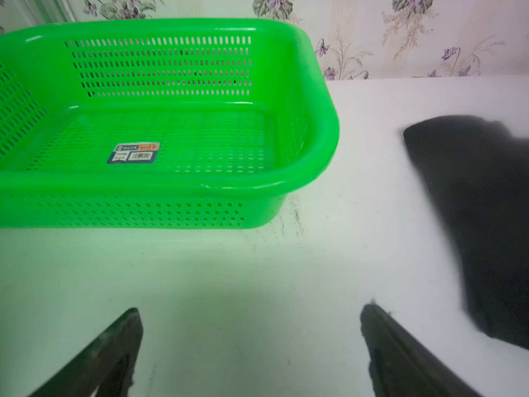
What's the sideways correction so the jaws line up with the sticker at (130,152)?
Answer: 151 mm left
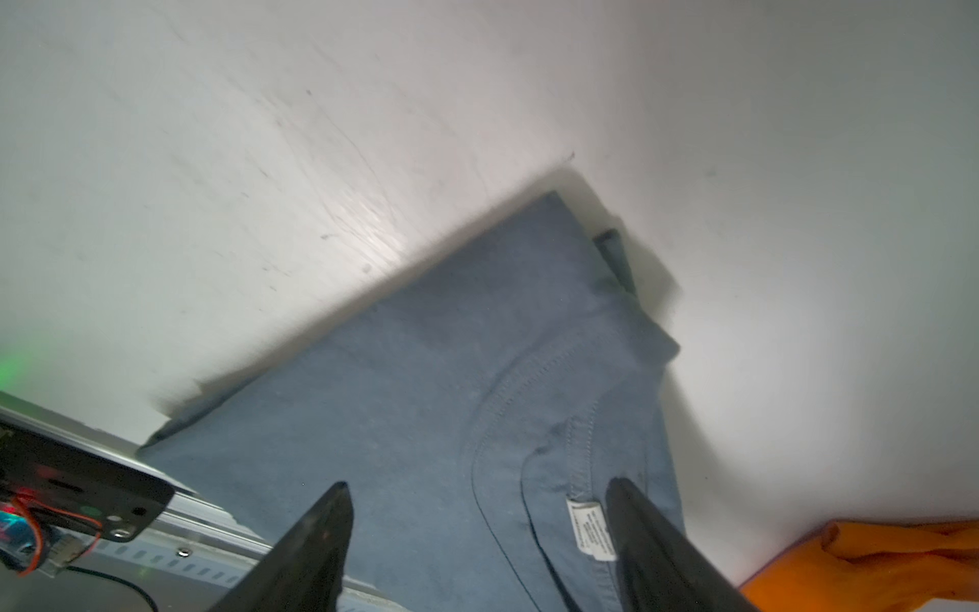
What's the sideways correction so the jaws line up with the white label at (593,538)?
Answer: 61 mm right
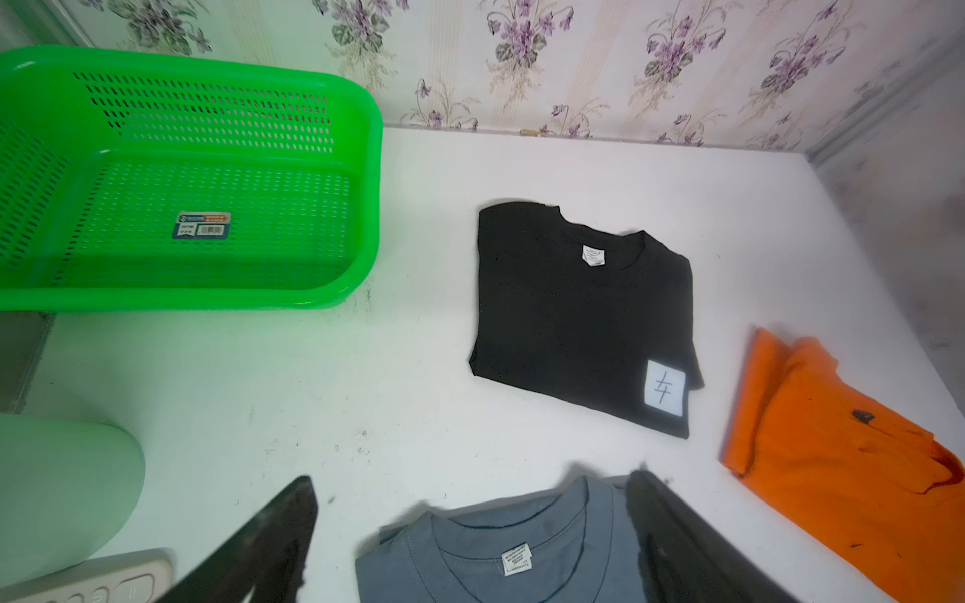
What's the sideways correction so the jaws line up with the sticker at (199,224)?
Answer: 317 mm left
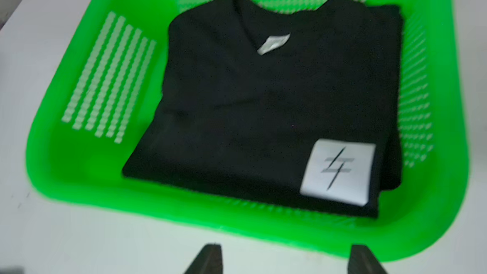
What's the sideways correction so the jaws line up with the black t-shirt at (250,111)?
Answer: 33 mm left
